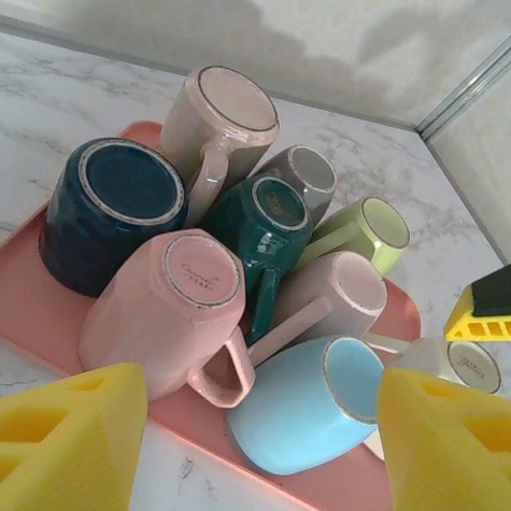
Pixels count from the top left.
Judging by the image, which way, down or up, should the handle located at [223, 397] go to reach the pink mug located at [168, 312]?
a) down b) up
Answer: b) up
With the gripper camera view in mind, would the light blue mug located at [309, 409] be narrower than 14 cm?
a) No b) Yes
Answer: b) Yes
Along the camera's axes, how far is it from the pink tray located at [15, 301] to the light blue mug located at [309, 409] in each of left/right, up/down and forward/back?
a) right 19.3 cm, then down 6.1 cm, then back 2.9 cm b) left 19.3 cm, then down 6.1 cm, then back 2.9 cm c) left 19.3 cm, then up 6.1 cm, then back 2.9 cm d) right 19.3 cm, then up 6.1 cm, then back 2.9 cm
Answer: a) right 19.3 cm, then down 6.1 cm, then back 2.9 cm
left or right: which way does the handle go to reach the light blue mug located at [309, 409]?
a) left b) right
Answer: b) right
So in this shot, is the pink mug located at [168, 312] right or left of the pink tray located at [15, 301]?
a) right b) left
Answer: a) right
